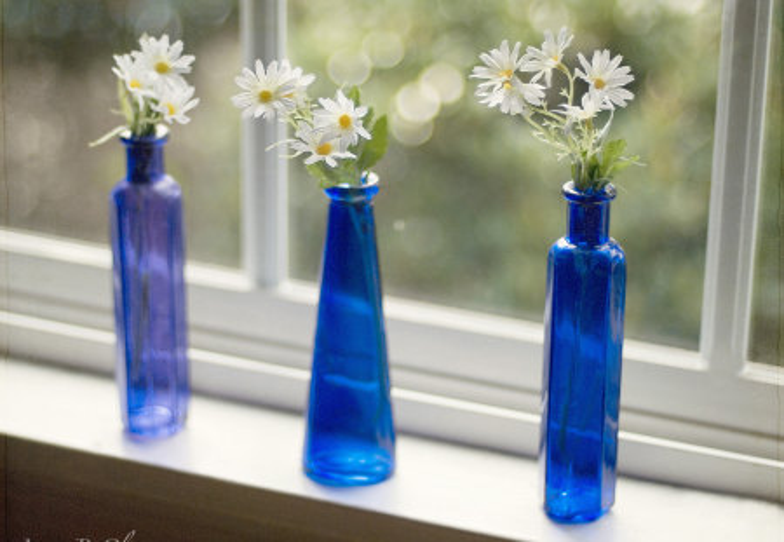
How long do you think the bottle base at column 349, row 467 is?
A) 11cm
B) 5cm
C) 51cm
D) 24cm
B
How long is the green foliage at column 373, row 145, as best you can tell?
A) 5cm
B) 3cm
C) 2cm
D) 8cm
B
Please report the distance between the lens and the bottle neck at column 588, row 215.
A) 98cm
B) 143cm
A
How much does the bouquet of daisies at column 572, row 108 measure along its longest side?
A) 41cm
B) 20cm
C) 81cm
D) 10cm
D
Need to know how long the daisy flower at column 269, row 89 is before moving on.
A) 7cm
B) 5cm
B
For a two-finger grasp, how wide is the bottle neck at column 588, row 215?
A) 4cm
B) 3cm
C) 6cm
B
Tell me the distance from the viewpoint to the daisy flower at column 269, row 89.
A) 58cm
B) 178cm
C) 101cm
C
